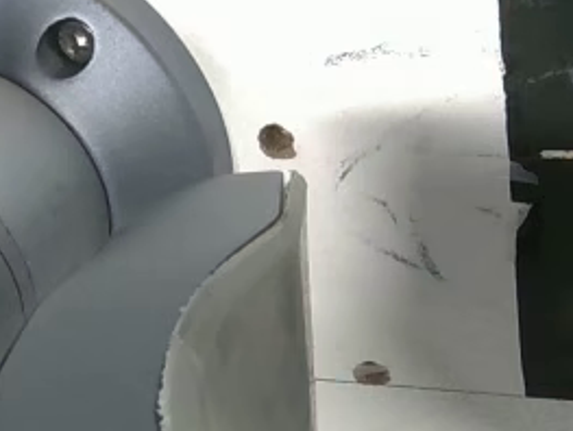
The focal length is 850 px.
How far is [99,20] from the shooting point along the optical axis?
0.605ft

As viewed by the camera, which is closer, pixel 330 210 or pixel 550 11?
pixel 550 11

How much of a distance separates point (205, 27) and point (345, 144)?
0.040m

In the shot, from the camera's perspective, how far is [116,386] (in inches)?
3.17

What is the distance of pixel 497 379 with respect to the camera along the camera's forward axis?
21.6 centimetres

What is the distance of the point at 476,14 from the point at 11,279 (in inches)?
4.11

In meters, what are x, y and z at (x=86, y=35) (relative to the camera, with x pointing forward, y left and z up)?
(0.188, 0.044, 0.039)

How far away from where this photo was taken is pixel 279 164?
0.666ft

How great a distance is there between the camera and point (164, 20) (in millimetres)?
192

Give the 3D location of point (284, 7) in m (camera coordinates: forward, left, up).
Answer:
(0.182, 0.000, 0.044)

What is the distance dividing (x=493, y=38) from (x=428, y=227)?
48 millimetres

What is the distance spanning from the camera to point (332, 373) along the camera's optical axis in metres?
0.233

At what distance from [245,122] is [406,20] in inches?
1.81

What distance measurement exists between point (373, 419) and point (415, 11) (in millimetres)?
117

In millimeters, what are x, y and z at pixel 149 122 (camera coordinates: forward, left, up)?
(191, 30, 20)

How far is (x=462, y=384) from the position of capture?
0.220 m

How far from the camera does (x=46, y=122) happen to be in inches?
7.27

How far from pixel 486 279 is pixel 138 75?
93mm

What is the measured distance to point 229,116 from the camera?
20.1cm
